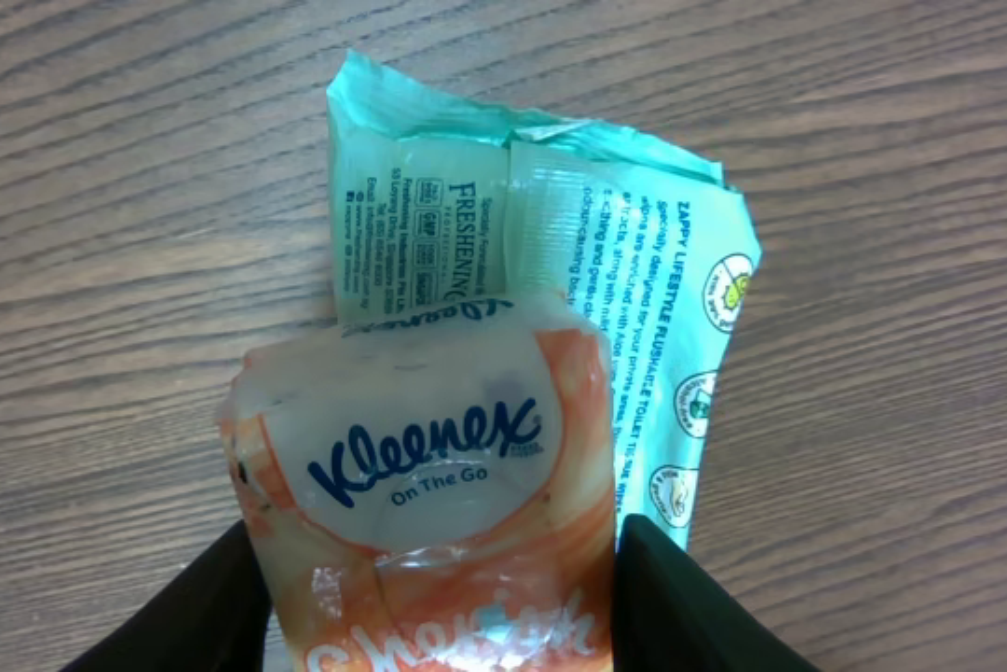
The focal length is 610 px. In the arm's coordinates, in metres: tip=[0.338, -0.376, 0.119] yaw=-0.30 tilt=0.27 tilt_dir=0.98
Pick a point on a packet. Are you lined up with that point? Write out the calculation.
Packet: pixel (416, 422)
Where the gripper would land: (427, 552)
Gap right in the image: about -0.002 m
Gap up in the image: about 0.027 m
Image right, in the arm's axes = (cos(yaw), sin(yaw)) = (cos(-0.30), sin(-0.30)) = (0.955, -0.296)
Image up, in the arm's axes = (-sin(yaw), cos(yaw)) = (0.296, 0.955)
Move = gap right * image right + gap up * image up = -0.002 * (0.955, -0.296) + 0.027 * (0.296, 0.955) = (0.006, 0.026) m
Goal = tip + move = (0.338, -0.376) + (0.006, 0.026) = (0.344, -0.350) m
Length of the move = sqrt(0.006^2 + 0.026^2) = 0.027 m
Lined up (within 0.02 m)? 0.027 >= 0.02, so no
